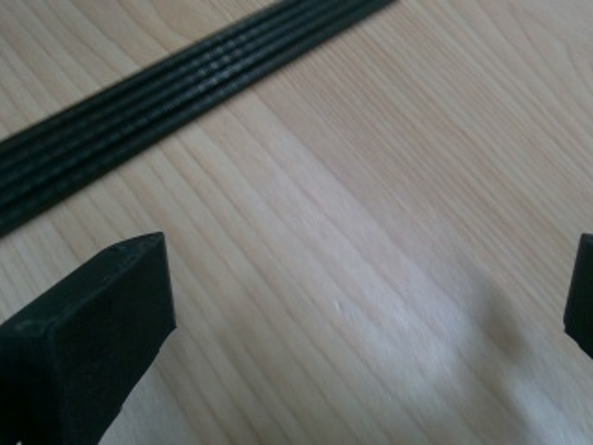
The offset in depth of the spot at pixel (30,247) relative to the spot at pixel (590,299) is 51 millimeters.
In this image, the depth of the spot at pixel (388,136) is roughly 132 millimeters.
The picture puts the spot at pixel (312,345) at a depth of 109 millimeters.
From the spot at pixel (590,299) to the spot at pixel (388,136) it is 78 millimeters.
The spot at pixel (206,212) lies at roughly 126 millimeters from the camera.
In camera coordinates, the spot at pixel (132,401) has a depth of 107 millimeters.
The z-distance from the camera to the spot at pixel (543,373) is 102 millimeters.
